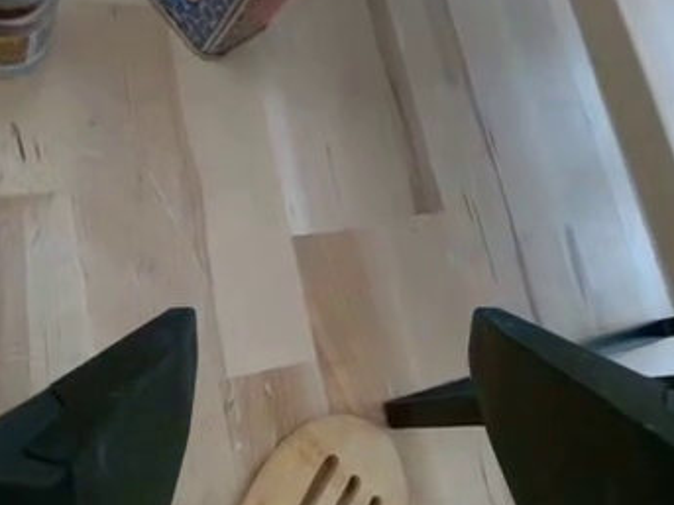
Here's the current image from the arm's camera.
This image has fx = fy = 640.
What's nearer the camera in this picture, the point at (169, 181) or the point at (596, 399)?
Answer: the point at (596, 399)
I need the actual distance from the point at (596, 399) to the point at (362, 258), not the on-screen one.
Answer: 22 cm
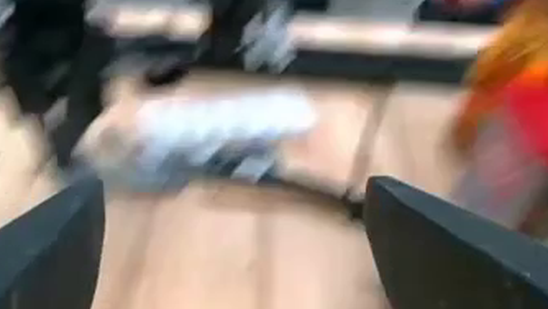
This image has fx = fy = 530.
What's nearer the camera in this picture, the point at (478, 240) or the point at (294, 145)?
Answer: the point at (478, 240)
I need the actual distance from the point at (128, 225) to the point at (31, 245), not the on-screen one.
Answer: 43 cm
